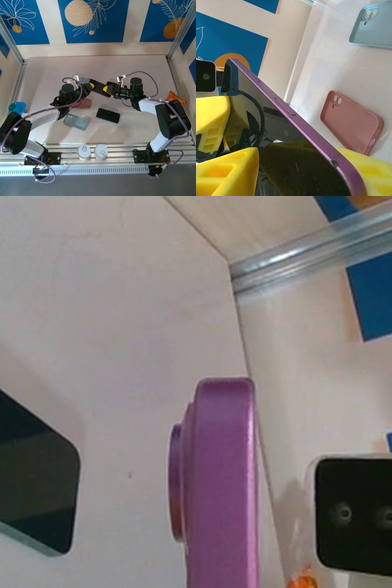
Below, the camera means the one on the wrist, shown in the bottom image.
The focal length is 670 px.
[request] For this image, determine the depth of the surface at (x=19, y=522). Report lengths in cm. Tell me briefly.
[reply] The surface at (x=19, y=522) is at a depth of 34.0 centimetres.
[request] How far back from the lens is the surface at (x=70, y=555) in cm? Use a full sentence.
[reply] The surface at (x=70, y=555) has a depth from the camera of 38.1 centimetres.
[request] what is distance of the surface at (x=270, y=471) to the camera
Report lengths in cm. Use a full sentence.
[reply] The camera's distance to the surface at (x=270, y=471) comes out to 76.2 centimetres.
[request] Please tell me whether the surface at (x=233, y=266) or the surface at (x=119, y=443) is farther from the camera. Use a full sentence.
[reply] In terms of distance to the camera, between the surface at (x=233, y=266) and the surface at (x=119, y=443) the larger belongs to the surface at (x=233, y=266).
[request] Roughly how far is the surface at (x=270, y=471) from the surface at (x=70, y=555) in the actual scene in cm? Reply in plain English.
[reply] Straight-line distance, the surface at (x=270, y=471) to the surface at (x=70, y=555): 41.3 centimetres.
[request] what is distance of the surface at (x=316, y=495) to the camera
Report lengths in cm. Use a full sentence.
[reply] Looking through the camera, the surface at (x=316, y=495) is about 24.5 centimetres away.
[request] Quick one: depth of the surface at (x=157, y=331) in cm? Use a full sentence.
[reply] From the lens, the surface at (x=157, y=331) is about 57.3 centimetres away.
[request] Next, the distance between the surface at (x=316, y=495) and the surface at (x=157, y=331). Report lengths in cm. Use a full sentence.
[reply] Measured in 3D, the distance from the surface at (x=316, y=495) to the surface at (x=157, y=331) is 34.9 centimetres.
